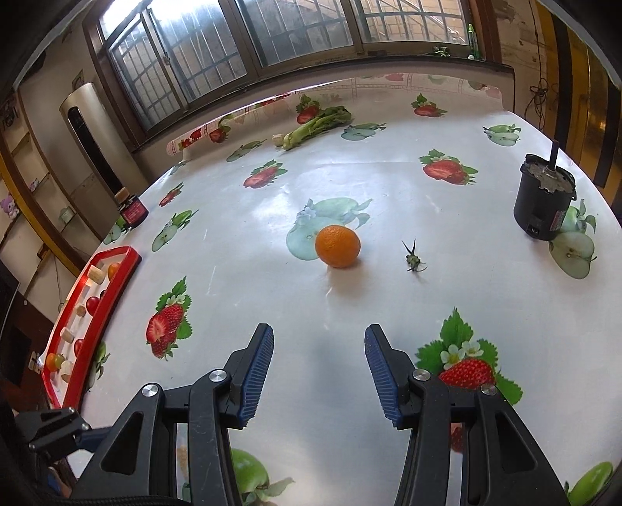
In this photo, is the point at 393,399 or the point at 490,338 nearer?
the point at 393,399

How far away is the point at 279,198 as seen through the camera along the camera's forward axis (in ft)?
0.961

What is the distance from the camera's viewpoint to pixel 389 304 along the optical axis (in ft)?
0.544

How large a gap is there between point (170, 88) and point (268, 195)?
79.04 inches

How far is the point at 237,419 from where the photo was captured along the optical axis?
0.063 m

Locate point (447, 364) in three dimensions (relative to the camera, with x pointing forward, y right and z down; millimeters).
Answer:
(126, 82, 61)

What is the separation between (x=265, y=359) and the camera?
4.06 inches

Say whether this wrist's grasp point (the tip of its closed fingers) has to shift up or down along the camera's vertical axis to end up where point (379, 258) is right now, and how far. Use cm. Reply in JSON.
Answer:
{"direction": "up", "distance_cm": 4.4}

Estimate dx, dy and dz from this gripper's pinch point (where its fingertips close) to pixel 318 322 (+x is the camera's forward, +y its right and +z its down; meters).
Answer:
(0.043, 0.000, 0.003)

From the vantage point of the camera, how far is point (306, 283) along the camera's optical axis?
0.650 ft

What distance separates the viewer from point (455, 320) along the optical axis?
14.2 cm

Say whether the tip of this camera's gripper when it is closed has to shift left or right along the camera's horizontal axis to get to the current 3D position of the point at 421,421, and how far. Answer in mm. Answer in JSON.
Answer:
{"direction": "right", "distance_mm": 30}

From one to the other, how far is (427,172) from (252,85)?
1311 millimetres

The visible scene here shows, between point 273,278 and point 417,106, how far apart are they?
19.05 inches

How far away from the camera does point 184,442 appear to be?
0.421 ft

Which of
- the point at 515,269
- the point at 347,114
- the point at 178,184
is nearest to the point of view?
the point at 515,269

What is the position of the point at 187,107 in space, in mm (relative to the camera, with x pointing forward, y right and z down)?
(1279, -960, -1189)

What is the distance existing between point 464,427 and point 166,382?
0.223 meters

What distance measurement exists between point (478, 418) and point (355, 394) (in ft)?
0.291

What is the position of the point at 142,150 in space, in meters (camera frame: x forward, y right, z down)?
(1.529, -1.577, -1.054)

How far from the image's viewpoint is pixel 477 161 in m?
0.248

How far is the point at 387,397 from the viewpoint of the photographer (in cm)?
7.8

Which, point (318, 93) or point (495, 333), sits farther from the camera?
point (318, 93)

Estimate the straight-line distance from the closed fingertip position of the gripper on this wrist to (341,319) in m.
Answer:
0.043

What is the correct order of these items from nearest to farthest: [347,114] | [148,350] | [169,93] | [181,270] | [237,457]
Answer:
[237,457], [148,350], [181,270], [347,114], [169,93]

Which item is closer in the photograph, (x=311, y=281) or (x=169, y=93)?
(x=311, y=281)

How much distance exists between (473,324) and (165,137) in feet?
6.972
